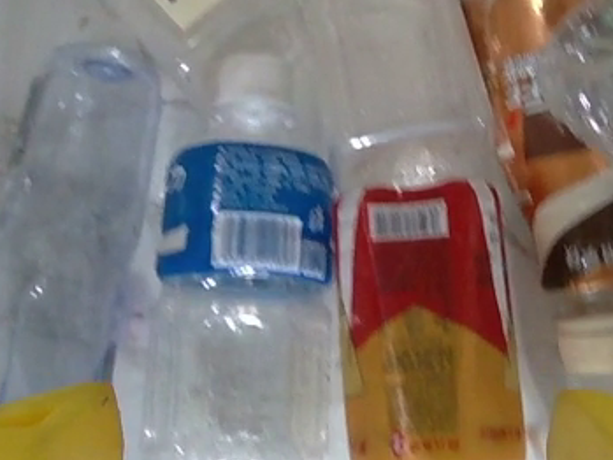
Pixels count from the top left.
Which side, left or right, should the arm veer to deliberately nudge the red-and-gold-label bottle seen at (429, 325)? right
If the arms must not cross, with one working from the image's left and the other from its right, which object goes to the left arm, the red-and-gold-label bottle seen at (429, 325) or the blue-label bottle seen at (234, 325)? the blue-label bottle
